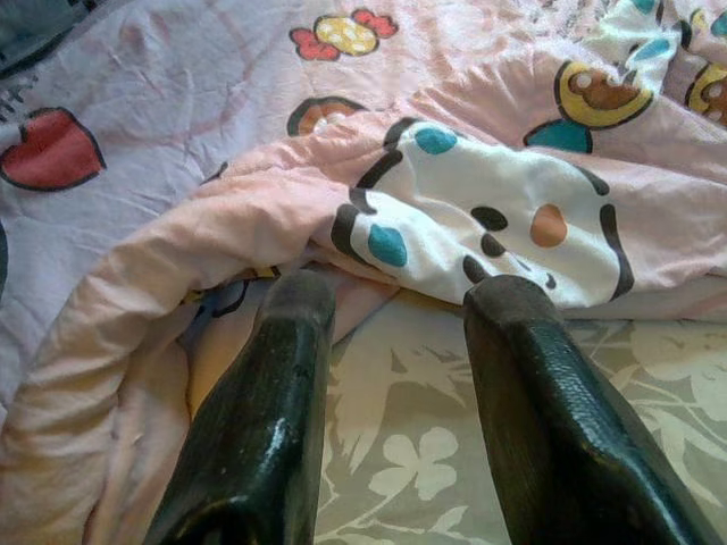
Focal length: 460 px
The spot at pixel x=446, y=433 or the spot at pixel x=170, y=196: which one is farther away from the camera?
The spot at pixel x=170, y=196
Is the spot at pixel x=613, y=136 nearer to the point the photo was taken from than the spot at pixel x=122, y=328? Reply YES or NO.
NO
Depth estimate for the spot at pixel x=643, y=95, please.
About 0.321 m
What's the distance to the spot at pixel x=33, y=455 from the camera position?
About 0.199 m
